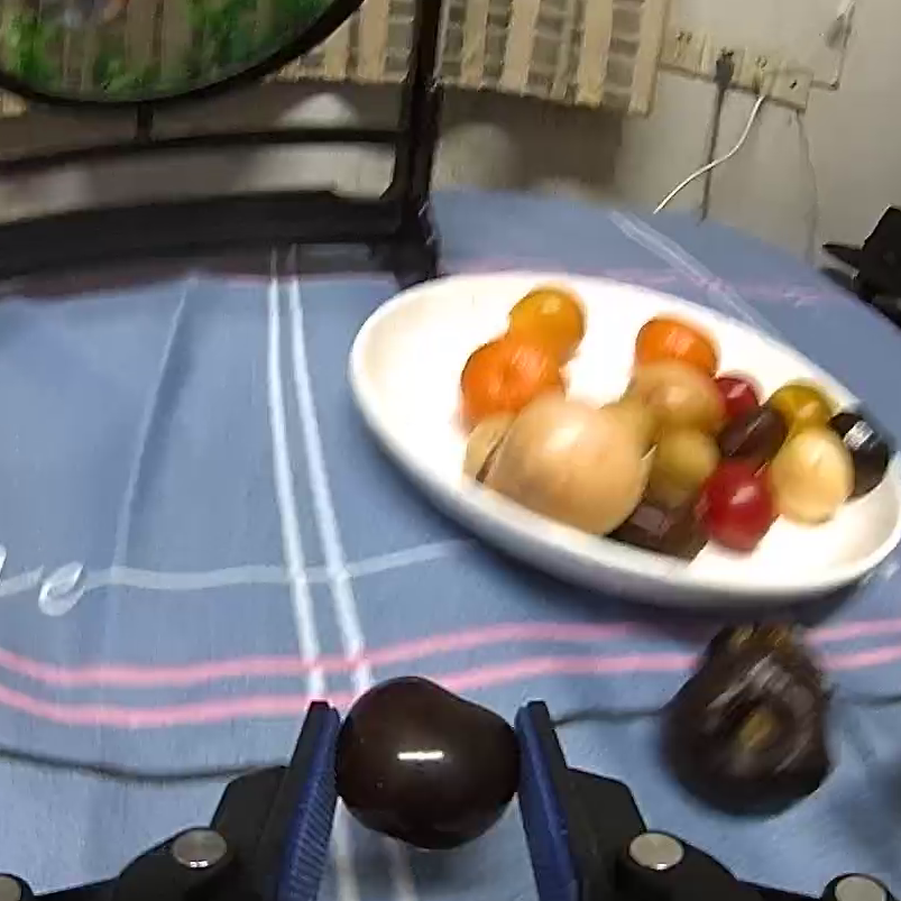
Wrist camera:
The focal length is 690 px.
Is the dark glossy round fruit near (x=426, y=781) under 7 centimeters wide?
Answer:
yes
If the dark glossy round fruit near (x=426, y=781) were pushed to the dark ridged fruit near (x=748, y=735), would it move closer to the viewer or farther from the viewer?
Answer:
farther
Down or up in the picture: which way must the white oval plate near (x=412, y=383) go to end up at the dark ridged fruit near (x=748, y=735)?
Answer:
down
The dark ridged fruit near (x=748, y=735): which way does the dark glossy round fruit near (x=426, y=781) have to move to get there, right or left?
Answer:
right
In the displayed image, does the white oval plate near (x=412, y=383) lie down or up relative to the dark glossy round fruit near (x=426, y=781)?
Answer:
up
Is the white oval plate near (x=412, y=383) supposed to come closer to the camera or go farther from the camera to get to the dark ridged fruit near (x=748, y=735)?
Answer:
closer
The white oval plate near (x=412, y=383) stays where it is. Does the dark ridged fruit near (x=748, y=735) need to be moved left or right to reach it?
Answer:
left
